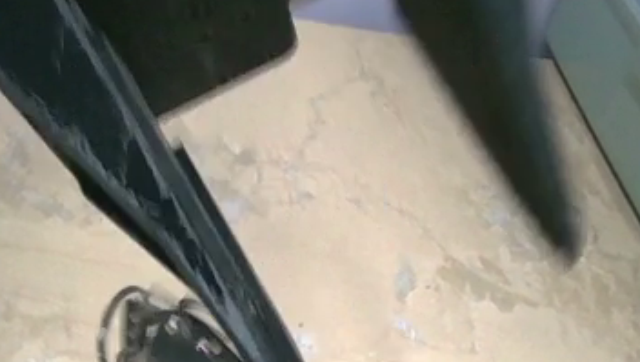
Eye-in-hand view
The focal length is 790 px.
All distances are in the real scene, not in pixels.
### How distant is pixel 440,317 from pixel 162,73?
about 36.3 cm

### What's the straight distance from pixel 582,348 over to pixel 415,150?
about 19.8 cm

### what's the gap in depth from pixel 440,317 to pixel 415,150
about 11.9 cm

